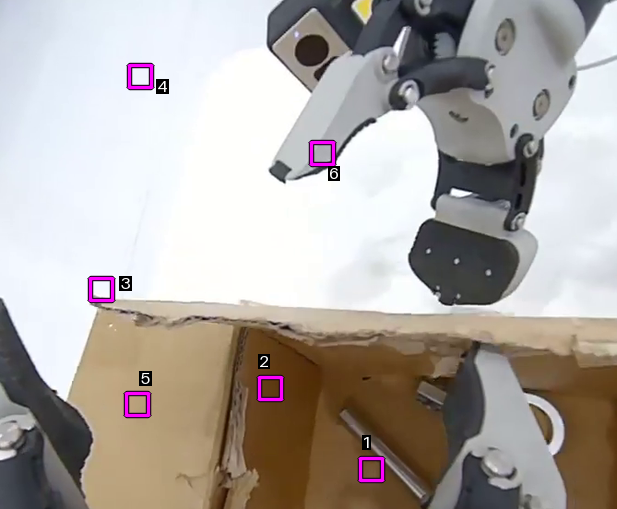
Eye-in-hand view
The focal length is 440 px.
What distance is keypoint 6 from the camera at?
0.153 meters.
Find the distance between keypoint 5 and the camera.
0.258 meters.
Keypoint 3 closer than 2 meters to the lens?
Yep.
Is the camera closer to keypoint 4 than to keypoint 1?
Nope.
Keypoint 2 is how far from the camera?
0.295 meters.
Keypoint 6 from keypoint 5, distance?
0.198 meters.
